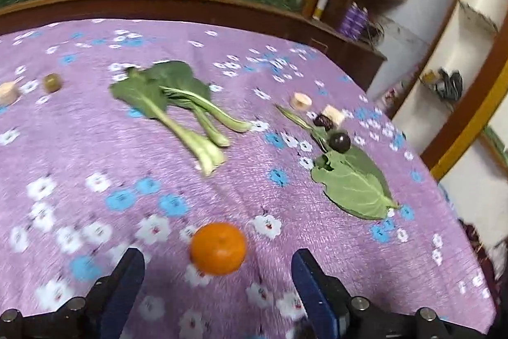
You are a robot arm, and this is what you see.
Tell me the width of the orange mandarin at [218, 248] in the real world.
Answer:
3.7 cm.
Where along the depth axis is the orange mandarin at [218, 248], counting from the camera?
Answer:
15.2 cm.
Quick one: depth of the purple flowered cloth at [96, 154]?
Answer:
21.0 cm.
